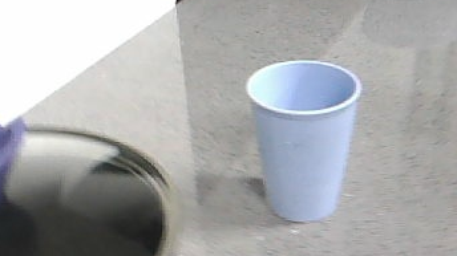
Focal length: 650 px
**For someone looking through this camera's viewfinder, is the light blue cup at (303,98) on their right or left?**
right

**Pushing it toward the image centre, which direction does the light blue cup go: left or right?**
left

